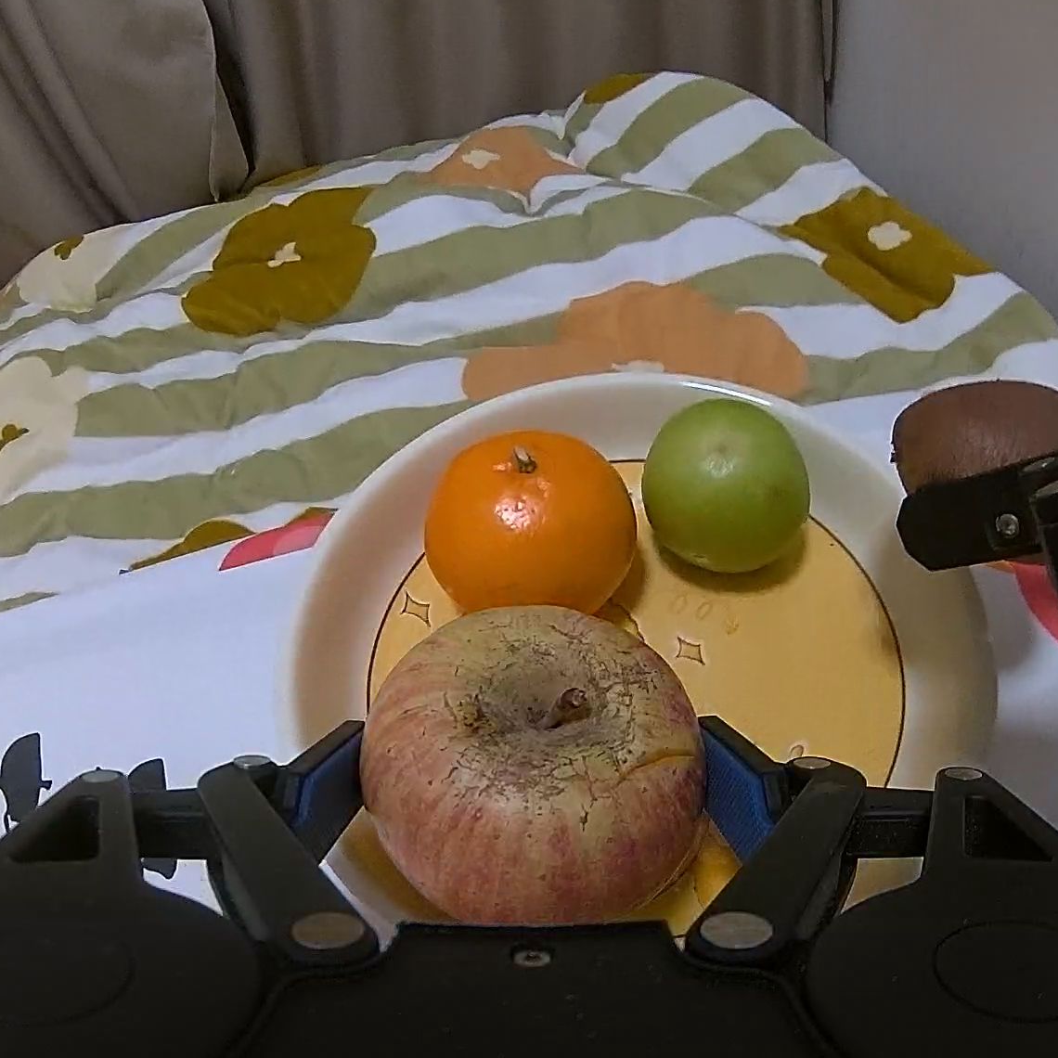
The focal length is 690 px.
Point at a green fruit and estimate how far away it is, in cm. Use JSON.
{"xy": [725, 485], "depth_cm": 19.0}
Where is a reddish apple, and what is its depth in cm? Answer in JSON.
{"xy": [534, 770], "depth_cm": 11.1}
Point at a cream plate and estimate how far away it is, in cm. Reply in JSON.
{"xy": [844, 652], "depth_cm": 19.5}
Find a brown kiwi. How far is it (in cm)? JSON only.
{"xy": [961, 431], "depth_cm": 13.3}
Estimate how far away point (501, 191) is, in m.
0.74
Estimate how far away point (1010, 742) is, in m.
0.18
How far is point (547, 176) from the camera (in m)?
0.82
